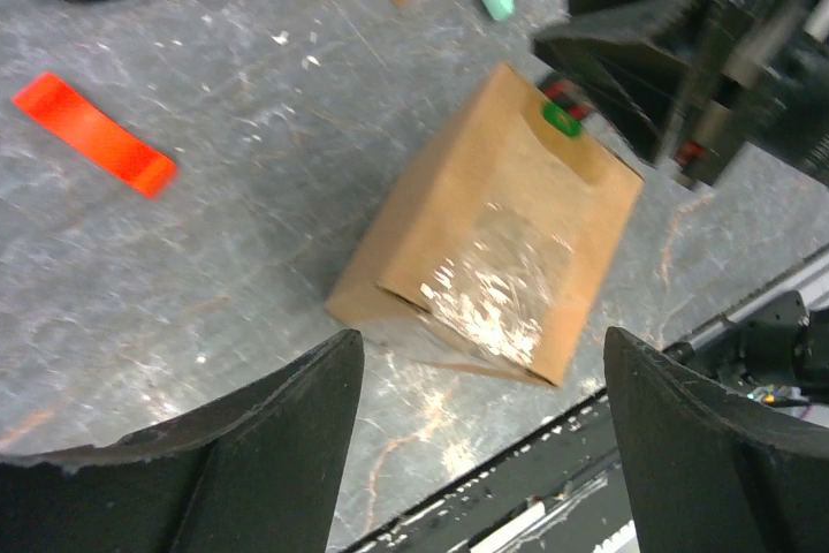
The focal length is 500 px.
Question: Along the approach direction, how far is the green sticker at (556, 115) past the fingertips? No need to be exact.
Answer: 12 centimetres

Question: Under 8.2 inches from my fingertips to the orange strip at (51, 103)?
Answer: no

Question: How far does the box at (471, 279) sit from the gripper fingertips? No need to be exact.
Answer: 6 centimetres

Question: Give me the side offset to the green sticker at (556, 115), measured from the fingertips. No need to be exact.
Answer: right: 3 centimetres

